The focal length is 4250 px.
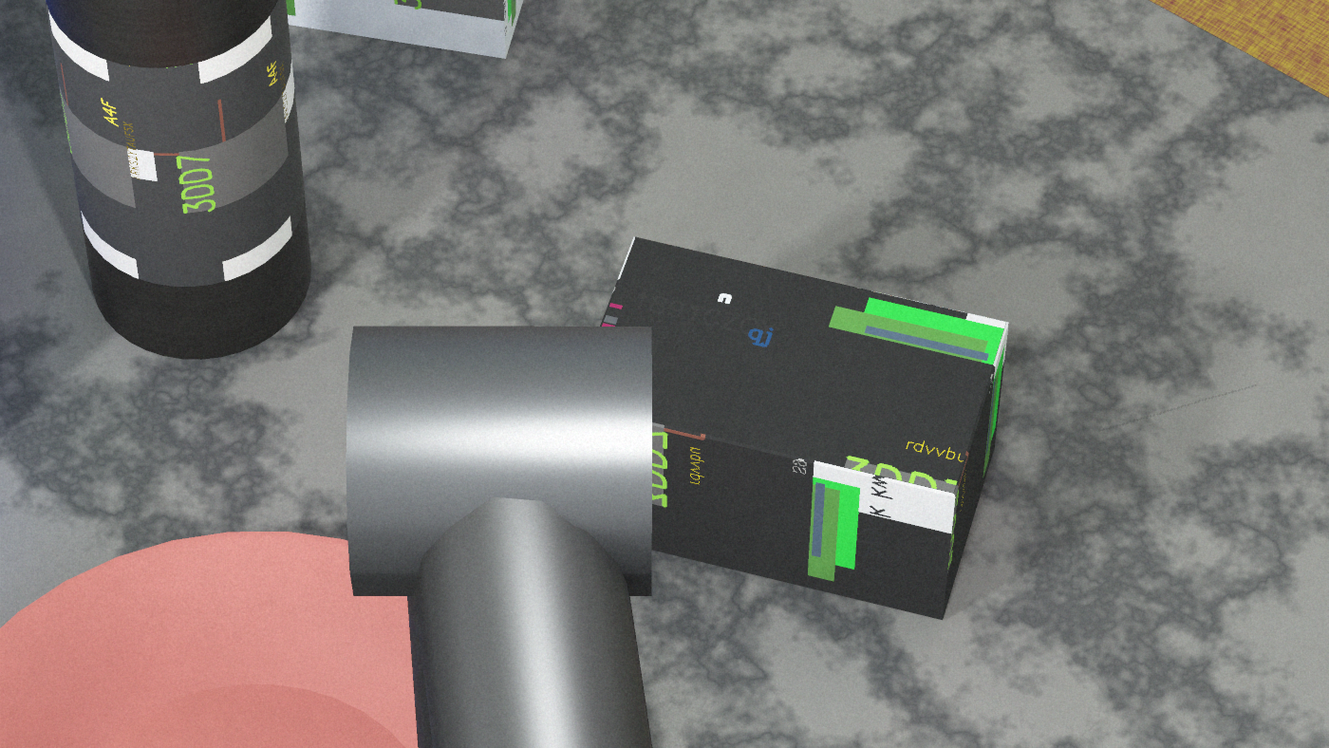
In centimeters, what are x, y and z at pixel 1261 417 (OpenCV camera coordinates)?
(20.2, 1.5, 143.9)

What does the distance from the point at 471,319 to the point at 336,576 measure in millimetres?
129

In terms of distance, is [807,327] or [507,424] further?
[807,327]

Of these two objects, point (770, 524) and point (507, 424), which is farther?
point (770, 524)

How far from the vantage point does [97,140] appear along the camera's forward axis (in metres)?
1.37

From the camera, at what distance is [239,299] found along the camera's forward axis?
1432mm

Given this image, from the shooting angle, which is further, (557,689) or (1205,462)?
(1205,462)

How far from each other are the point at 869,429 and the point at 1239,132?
0.796 ft

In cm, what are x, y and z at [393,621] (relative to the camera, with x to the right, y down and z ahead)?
(-8.7, 7.9, 136.6)

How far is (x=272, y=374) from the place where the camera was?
144.8 centimetres

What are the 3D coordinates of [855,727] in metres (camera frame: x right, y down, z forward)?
(0.061, 0.113, 1.363)

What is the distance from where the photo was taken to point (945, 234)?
148.6 centimetres

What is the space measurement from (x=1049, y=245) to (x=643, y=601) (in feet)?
0.68

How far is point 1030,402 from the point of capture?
56.78 inches

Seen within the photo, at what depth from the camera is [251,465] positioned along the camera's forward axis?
1.42m

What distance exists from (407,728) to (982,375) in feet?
0.71

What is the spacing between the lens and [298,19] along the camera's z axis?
154.0cm

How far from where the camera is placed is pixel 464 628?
2.894ft

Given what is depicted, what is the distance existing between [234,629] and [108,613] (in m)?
0.04

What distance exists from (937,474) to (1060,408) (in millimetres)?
116

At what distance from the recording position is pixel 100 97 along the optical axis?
135.1cm
